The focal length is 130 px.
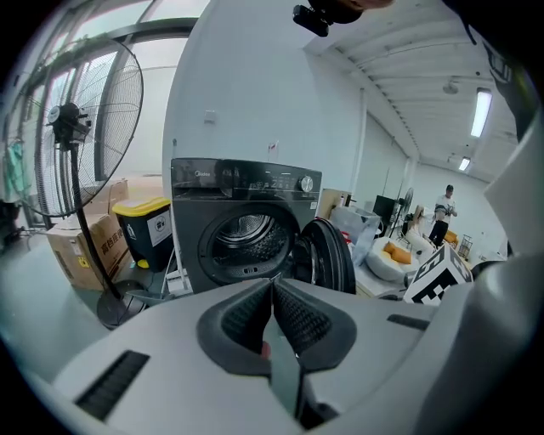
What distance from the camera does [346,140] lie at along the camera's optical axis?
157.7 cm

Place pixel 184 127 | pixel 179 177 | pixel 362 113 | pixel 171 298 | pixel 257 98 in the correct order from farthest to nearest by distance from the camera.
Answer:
pixel 362 113 > pixel 257 98 > pixel 184 127 > pixel 171 298 > pixel 179 177

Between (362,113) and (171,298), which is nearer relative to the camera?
(171,298)

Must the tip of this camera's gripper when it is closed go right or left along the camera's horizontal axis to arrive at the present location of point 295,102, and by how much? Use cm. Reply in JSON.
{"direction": "right", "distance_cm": 25.8}

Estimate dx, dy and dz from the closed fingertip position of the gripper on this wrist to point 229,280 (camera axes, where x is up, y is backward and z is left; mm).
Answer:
(-286, -486, 216)

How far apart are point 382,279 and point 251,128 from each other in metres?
2.576

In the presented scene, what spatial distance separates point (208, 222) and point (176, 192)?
0.154 m

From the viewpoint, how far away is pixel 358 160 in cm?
176.5

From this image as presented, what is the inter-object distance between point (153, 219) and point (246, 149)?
39.12 inches

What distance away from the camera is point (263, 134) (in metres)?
1.142

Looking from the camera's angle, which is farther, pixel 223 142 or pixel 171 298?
pixel 223 142

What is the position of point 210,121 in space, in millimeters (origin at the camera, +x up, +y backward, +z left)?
(811, -924, 530)

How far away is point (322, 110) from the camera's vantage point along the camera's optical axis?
4.180ft

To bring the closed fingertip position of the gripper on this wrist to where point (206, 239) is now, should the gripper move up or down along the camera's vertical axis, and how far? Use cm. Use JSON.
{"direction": "down", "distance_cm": 4.6}

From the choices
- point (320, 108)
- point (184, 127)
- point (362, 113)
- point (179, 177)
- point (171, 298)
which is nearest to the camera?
point (179, 177)

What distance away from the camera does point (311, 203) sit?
0.599 metres

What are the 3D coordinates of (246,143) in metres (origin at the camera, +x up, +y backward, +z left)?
(0.670, -1.109, 0.233)

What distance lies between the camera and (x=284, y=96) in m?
1.063

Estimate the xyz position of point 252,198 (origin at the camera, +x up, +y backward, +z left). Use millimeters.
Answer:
(59, -468, 70)

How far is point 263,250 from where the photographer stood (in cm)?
72.8

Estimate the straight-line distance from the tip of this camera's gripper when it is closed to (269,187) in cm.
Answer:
40.1

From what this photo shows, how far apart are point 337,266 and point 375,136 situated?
10.751 feet

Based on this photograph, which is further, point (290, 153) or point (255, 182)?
point (290, 153)

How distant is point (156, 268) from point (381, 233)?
356.6 cm

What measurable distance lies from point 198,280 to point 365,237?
1852 mm

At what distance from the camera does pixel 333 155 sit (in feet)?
5.143

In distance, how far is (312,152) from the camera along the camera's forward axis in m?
1.419
